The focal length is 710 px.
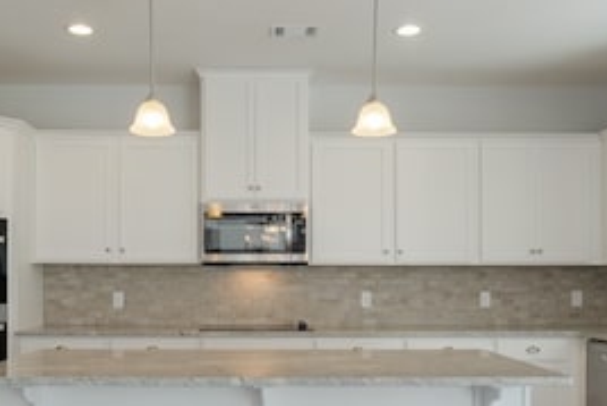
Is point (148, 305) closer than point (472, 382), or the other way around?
point (472, 382)

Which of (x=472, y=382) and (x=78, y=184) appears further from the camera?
(x=78, y=184)

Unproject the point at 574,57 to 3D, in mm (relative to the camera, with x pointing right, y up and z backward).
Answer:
(1789, 932, -5002)

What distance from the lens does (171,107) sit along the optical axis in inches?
216

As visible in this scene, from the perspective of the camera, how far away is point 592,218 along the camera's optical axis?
5290 mm

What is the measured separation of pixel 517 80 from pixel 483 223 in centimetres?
112

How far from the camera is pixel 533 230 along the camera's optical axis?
17.3 feet

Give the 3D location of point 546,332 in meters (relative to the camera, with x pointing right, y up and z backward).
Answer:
(1.66, -0.90, -4.89)

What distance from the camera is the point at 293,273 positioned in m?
5.39

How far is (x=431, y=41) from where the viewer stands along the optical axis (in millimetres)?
4610

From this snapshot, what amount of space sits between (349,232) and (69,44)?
2.25 meters

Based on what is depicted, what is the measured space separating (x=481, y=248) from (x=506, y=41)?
1.45m

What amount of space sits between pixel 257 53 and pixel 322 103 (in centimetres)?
94

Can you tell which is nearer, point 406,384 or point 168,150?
point 406,384

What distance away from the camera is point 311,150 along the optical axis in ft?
17.0

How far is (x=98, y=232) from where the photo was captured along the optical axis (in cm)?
508

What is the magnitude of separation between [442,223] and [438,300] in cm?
63

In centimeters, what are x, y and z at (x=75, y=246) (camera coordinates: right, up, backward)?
(-164, -32, -507)

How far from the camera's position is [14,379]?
240 cm

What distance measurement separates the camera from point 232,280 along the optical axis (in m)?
5.36

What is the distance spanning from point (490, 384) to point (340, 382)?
561mm
